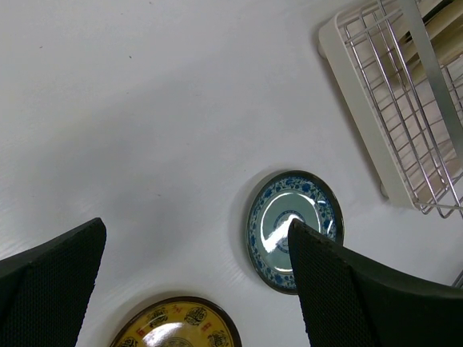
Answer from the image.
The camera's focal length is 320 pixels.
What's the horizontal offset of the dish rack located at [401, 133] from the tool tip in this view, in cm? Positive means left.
-29.2
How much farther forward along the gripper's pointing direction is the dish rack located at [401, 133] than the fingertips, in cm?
27.7
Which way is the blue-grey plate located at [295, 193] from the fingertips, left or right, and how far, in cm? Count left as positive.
-11.6
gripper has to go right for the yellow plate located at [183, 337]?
nope
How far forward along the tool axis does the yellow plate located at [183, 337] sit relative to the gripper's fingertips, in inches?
0.2
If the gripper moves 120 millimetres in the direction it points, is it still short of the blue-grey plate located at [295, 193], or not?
yep
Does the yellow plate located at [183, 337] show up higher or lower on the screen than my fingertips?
lower
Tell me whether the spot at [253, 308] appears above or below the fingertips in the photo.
below
